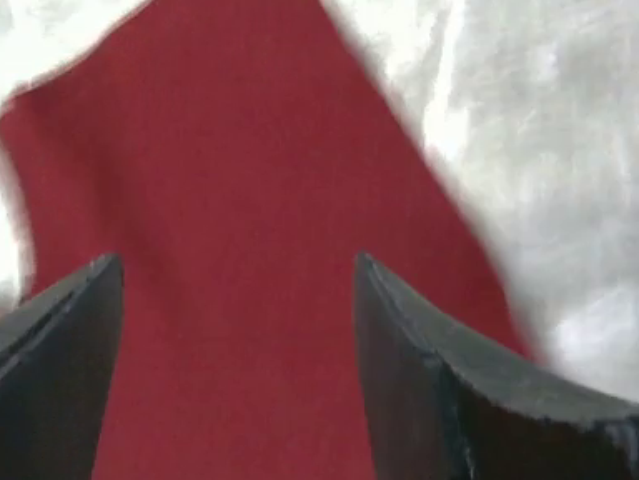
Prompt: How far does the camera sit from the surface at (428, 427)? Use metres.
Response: 0.08

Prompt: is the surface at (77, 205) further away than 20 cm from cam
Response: Yes.

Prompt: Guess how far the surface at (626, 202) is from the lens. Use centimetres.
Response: 25

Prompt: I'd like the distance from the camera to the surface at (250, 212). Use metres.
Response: 0.28

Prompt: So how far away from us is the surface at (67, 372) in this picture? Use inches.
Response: 4

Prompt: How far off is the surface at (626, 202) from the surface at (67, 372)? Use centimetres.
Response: 21

